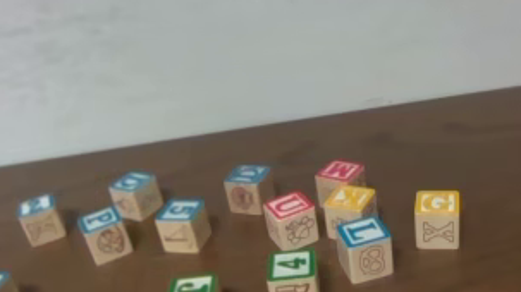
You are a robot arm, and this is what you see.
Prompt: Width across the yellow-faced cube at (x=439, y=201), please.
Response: 1.2 inches.

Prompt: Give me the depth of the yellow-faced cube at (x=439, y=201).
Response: 15.4 inches.

